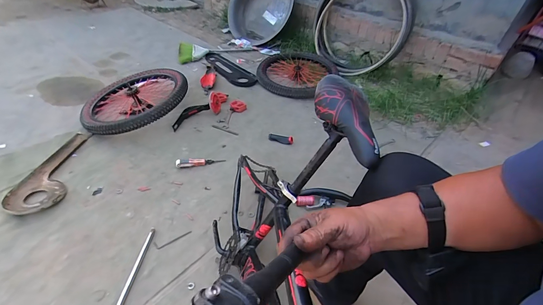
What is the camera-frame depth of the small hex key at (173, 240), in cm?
86.4
